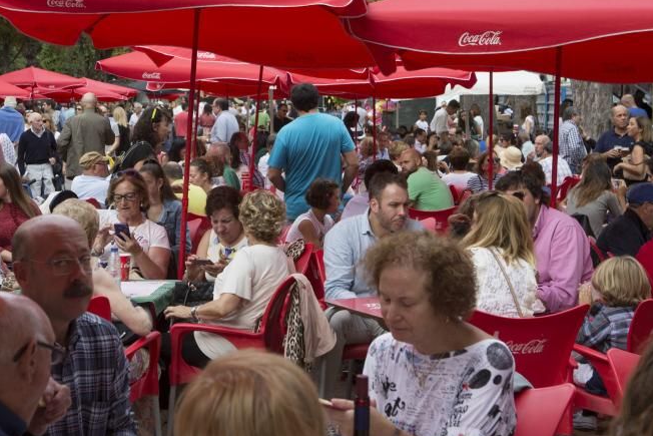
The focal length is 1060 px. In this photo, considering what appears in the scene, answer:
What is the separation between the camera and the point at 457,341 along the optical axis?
3.19m

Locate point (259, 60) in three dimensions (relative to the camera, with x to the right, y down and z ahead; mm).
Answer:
(-551, -1300, 8742)

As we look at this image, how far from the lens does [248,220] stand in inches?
228

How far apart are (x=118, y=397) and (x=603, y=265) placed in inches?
129

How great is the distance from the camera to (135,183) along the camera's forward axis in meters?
7.25

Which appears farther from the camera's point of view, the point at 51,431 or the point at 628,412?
the point at 51,431

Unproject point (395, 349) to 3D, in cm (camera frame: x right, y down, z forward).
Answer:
(21, 41, 332)

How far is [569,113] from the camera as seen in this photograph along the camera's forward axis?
20.1 m

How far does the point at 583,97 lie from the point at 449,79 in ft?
20.4

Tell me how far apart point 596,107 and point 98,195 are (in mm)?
12313

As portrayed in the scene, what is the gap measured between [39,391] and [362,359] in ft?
14.5

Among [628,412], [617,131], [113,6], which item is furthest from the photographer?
[617,131]

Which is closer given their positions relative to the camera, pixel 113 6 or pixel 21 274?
pixel 21 274

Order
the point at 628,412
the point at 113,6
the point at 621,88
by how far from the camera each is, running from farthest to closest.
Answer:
the point at 621,88 > the point at 113,6 > the point at 628,412

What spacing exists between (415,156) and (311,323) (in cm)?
626

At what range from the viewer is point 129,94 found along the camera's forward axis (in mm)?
33141

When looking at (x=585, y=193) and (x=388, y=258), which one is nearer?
(x=388, y=258)

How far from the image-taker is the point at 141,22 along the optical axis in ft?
26.9

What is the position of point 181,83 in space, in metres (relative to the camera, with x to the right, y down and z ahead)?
(-2.29, -2.13, 16.69)

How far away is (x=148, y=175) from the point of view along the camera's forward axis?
784cm

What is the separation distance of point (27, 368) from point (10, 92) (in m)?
22.3

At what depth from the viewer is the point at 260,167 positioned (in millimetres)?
15245

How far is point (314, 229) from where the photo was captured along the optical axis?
8292mm
